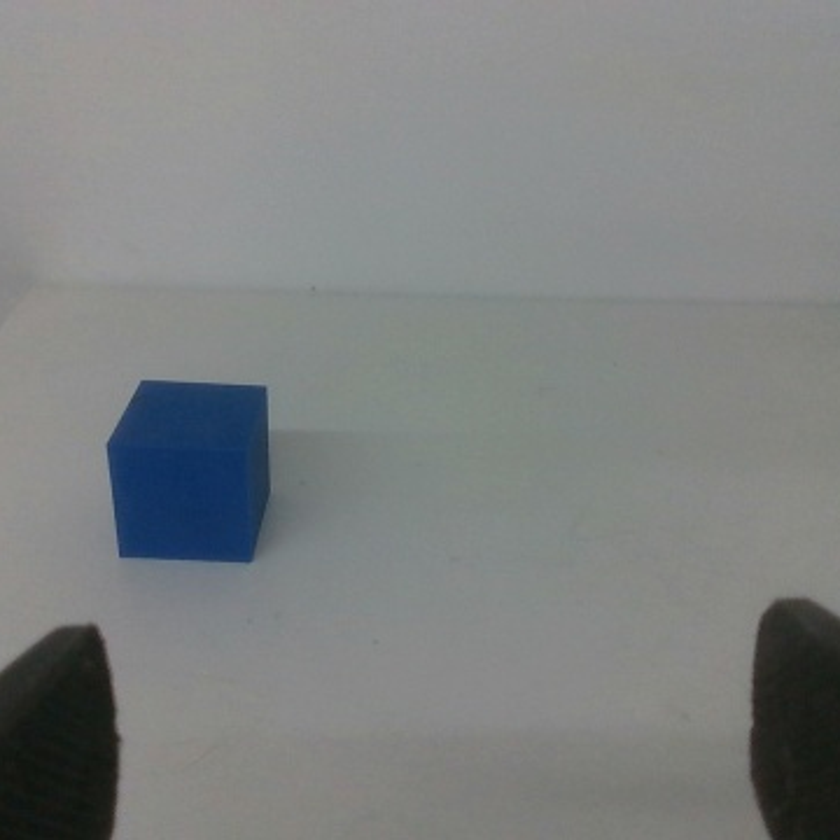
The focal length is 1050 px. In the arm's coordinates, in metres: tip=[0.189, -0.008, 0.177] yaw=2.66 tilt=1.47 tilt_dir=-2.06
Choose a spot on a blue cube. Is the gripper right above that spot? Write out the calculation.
Blue cube: at (187, 474)
Going straight down, the gripper lands: below the picture
Offset right in the picture ~ -0.080 m
Offset up in the picture ~ 0.245 m
Picture right, in the arm's axes = (cos(yaw), sin(yaw)) = (cos(2.66), sin(2.66)) = (-0.886, 0.463)
Picture up, in the arm's axes = (-sin(yaw), cos(yaw)) = (-0.463, -0.886)
Move = offset right * picture right + offset up * picture up = -0.080 * (-0.886, 0.463) + 0.245 * (-0.463, -0.886) = (-0.043, -0.254) m
New position = tip + move = (0.189, -0.008) + (-0.043, -0.254) = (0.146, -0.262) m
Length of the move = sqrt((-0.043)**2 + (-0.254)**2) = 0.258 m
Lined up (within 0.02 m)? 0.258 >= 0.02, so no
